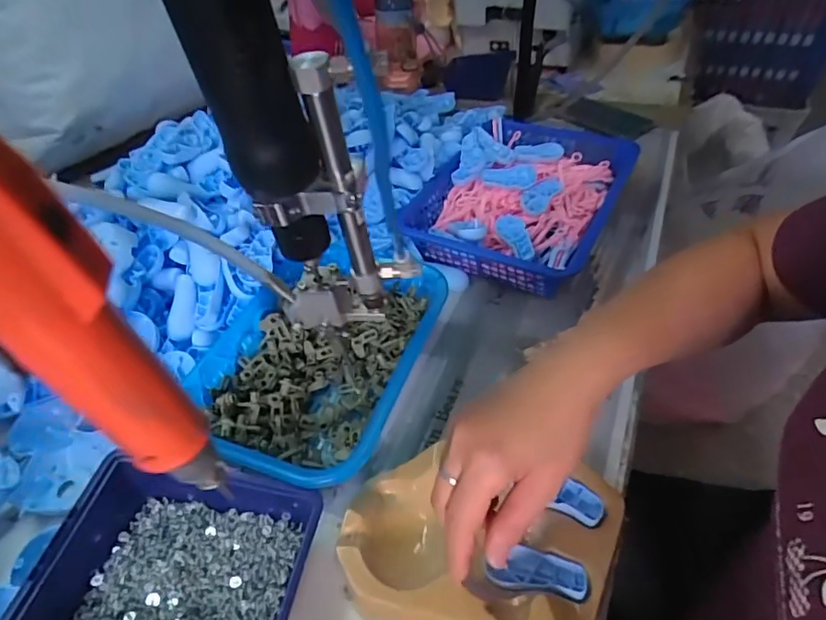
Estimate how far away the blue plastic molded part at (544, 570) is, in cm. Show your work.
Edge pixels: (485, 565), (590, 584)
Actual size ~ 7.2 cm
Size in the image = sqrt((590 - 485)**2 + (584 - 565)**2) = 107 px
Focal length ~ 530 px
Depth = focal length * actual size / size in the image = 530 * 7.2 / 107 = 35.7 cm
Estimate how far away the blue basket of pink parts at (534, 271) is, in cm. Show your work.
Edge pixels: (401, 209), (584, 266)
Actual size ~ 24.2 cm
Size in the image = sqrt((584 - 401)**2 + (266 - 209)**2) = 192 px
Depth = focal length * actual size / size in the image = 530 * 24.2 / 192 = 66.8 cm
